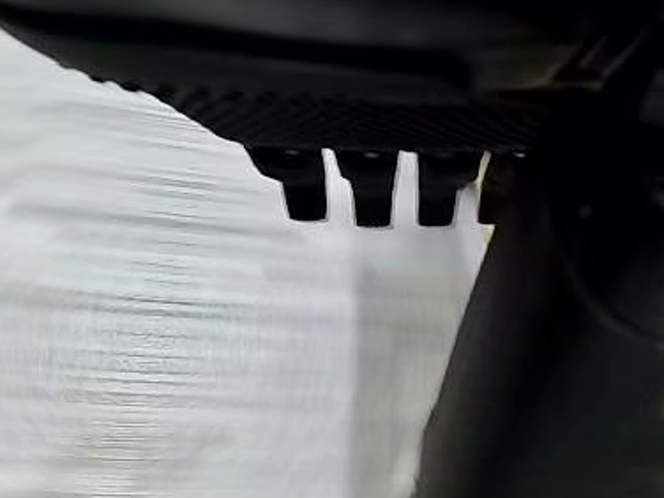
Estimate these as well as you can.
Prompt: Please report the distance between the lens and the surface at 235,486. Measure in centimetres. Answer in a sentence.
Response: That's 60.1 cm.

Prompt: what is distance of the surface at 505,52 to the camera
Measure in centimetres. Answer in a sentence.
Response: The camera is 4.9 cm from the surface at 505,52.

Prompt: The surface at 202,249 or the surface at 422,474, which one's closer? Tell me briefly.
Response: Going with the surface at 422,474.

Prompt: What's the distance to the surface at 553,474 from the camera position? Measure in centimetres. Answer in a sentence.
Response: It's 6.0 cm away.

